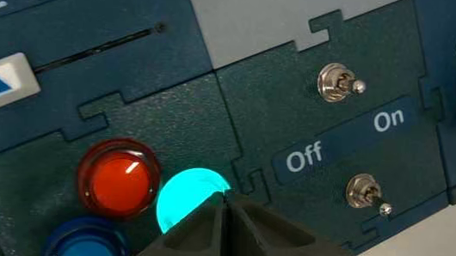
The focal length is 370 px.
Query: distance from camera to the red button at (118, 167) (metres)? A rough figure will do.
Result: 0.13
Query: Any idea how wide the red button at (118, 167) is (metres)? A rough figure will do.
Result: 0.03
